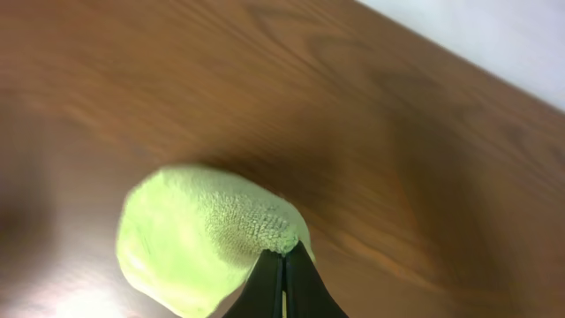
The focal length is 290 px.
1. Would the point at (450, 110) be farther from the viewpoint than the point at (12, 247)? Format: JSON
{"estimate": true}
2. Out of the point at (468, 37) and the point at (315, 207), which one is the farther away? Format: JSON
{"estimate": "point at (468, 37)"}
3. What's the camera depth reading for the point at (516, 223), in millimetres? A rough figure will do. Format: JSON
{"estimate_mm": 403}
